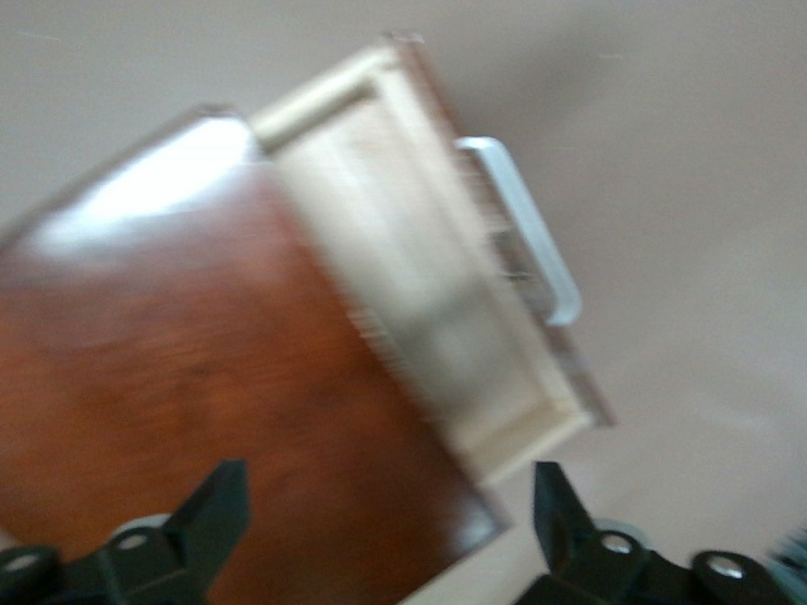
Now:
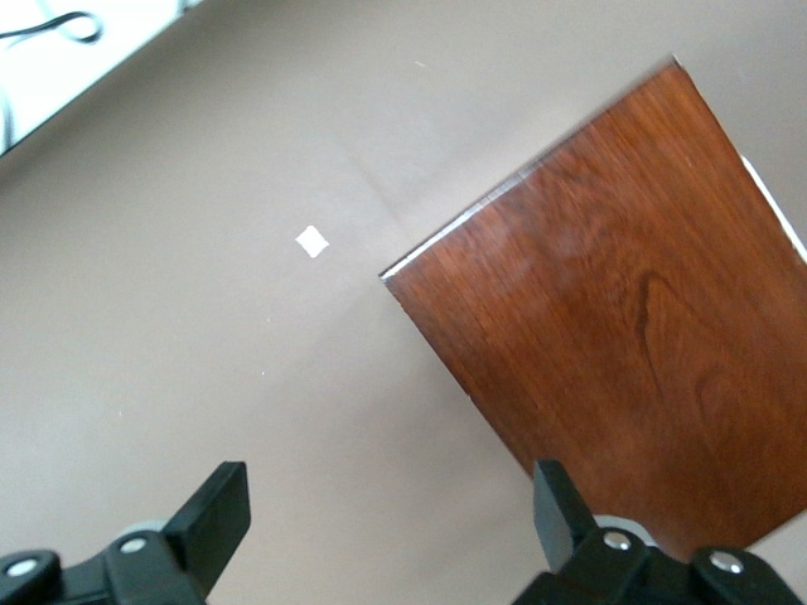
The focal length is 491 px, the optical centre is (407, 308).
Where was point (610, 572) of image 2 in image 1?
on the gripper
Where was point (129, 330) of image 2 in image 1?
out of view
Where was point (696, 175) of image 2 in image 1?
[247, 256]
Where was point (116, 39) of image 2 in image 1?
out of view
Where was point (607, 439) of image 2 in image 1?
hidden
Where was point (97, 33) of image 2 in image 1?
out of view
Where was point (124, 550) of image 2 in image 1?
on the gripper
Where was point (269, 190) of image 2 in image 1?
out of view
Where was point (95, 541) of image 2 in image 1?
out of view
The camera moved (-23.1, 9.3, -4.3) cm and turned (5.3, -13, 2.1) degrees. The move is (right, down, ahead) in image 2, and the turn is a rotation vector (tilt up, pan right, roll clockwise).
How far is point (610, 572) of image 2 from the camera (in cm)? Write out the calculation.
Same point in image 1: it moves with the camera, so can't triangulate
Depth ≈ 9.6 cm
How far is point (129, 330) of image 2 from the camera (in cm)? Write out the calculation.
Same point in image 1: out of view, so can't triangulate
Depth ≈ 57.3 cm
